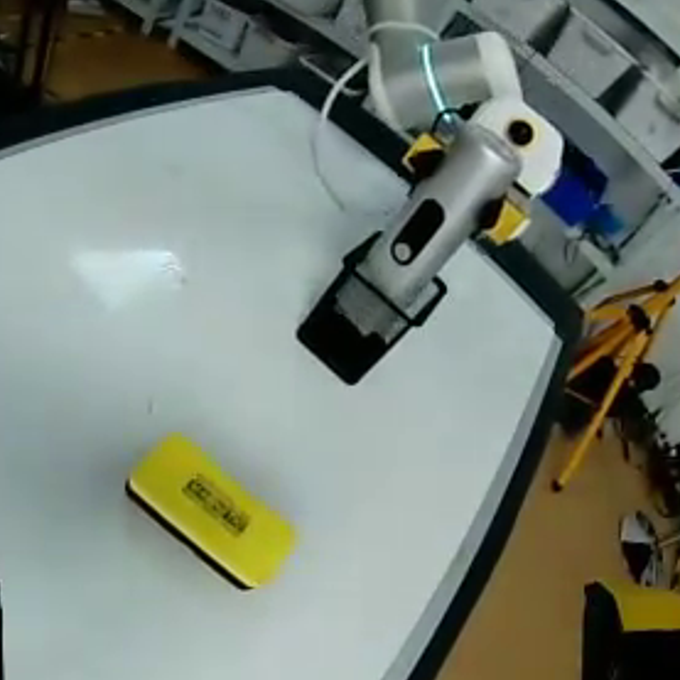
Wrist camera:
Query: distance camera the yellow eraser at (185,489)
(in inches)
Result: 12.3 in.
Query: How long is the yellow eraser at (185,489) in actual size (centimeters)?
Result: 10.8 cm.
